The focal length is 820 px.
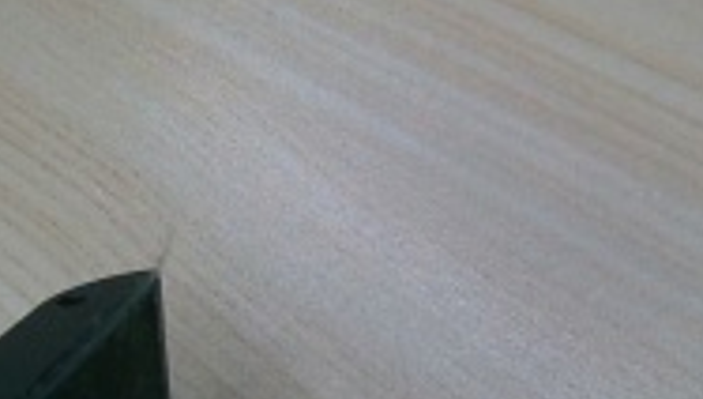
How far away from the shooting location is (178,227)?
119mm

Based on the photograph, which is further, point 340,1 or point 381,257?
point 340,1

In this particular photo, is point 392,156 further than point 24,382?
Yes

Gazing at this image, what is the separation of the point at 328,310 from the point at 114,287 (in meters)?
0.034

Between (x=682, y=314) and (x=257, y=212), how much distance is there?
0.061m

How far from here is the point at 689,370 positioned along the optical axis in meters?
0.101

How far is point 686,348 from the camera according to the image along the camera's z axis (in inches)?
4.04

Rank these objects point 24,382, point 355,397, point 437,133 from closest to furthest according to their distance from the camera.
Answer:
point 24,382 → point 355,397 → point 437,133

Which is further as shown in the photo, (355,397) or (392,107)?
(392,107)

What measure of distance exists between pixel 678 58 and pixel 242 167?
0.071 metres

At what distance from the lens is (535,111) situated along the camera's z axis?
0.125 metres

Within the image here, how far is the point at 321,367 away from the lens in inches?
4.17

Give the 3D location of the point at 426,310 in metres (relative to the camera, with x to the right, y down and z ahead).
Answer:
(0.010, 0.015, 0.109)

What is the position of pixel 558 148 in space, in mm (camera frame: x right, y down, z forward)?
(31, -8, 121)

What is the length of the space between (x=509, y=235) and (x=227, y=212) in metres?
0.040

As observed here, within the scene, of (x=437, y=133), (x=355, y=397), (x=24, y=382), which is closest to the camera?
(x=24, y=382)

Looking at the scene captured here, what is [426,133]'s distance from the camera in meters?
0.124

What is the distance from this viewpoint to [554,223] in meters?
0.114

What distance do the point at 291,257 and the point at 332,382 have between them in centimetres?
1.9

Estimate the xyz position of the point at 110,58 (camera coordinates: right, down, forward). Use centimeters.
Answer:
(-3.8, -2.2, 13.7)

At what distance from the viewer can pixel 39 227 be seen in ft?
0.397

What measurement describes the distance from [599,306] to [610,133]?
0.096 ft

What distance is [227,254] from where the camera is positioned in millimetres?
116
